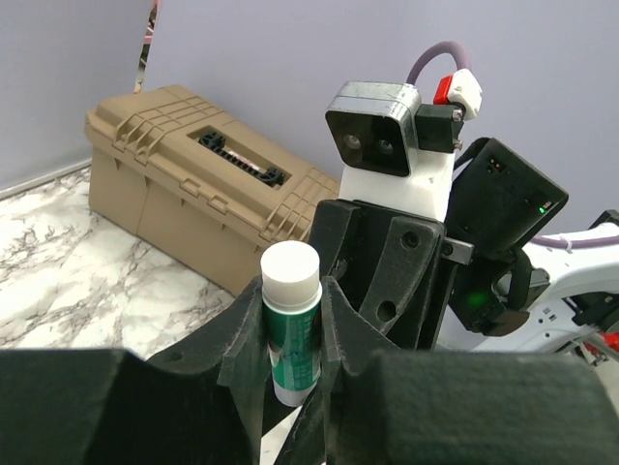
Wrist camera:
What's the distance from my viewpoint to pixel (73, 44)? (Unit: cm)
~62.3 cm
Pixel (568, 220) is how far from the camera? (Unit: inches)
~27.0 in
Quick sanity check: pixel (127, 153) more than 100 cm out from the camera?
no
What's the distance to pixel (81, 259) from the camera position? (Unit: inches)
~23.5 in
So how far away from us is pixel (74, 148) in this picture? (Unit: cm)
~75.2 cm
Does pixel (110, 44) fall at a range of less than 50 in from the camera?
yes
